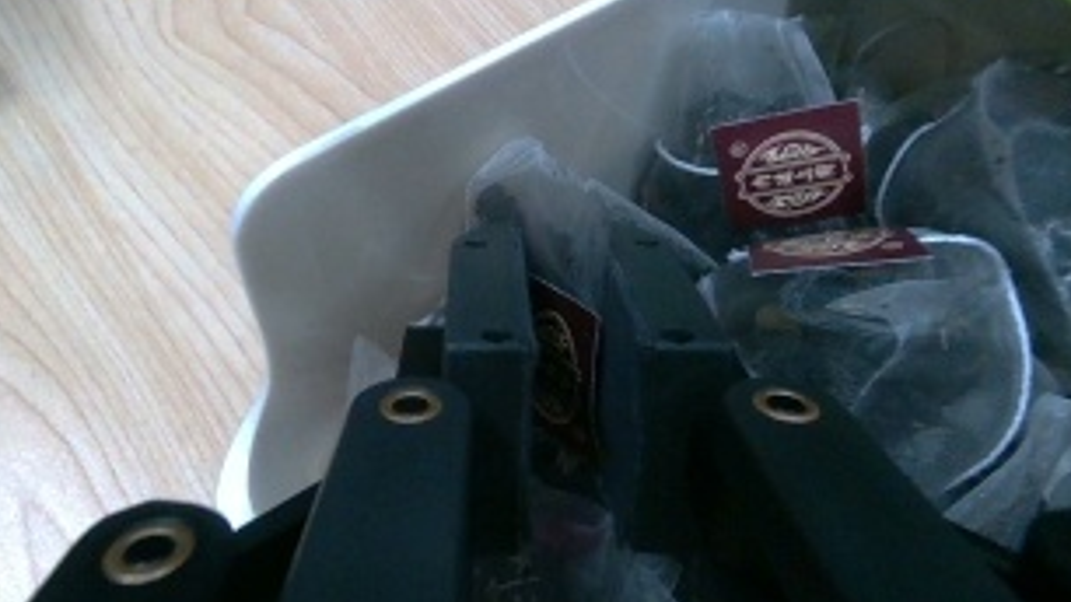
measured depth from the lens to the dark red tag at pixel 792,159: 11.0 centimetres
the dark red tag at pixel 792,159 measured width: 2.0 centimetres
